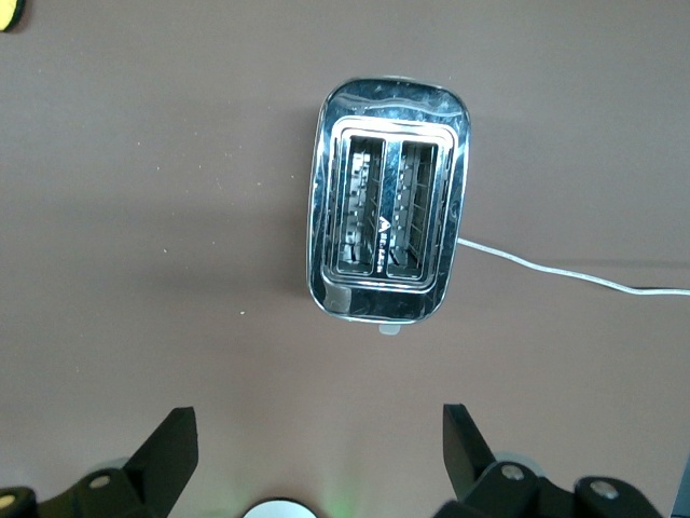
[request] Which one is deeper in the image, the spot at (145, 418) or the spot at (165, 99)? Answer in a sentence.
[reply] Comparing how far the spot at (165, 99) and the spot at (145, 418) are from the camera, the farther is the spot at (145, 418).
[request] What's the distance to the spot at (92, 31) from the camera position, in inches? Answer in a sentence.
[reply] Measured from the camera, the spot at (92, 31) is 21.6 inches away.
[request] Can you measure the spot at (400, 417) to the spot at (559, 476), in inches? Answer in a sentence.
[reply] The 3D distance between the spot at (400, 417) and the spot at (559, 476) comes to 11.7 inches.
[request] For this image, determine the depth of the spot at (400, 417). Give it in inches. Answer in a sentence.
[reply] The spot at (400, 417) has a depth from the camera of 26.7 inches.
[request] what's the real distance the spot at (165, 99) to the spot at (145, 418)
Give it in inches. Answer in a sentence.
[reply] The spot at (165, 99) and the spot at (145, 418) sit about 19.6 inches from each other.
